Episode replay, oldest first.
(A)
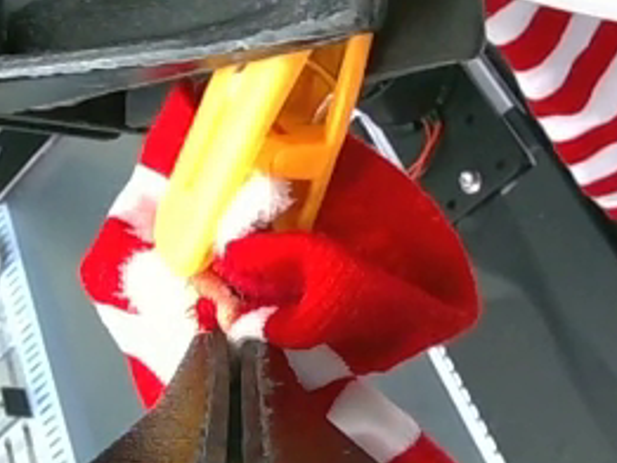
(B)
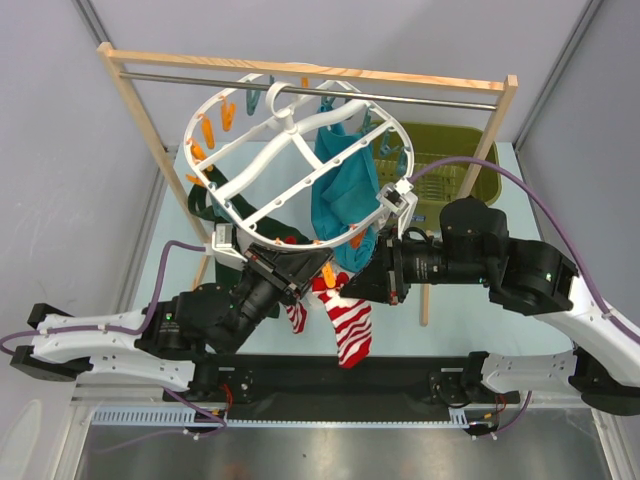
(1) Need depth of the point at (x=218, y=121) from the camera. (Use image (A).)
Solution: 14.9 cm.
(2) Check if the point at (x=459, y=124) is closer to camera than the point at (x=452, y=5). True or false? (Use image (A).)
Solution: False.
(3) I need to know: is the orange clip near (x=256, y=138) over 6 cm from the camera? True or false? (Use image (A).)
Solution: True.
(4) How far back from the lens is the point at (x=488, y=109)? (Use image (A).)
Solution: 46.8 cm.
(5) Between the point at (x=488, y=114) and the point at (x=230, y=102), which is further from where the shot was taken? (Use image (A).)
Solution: The point at (x=488, y=114).
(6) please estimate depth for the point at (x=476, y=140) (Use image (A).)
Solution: 46.8 cm.
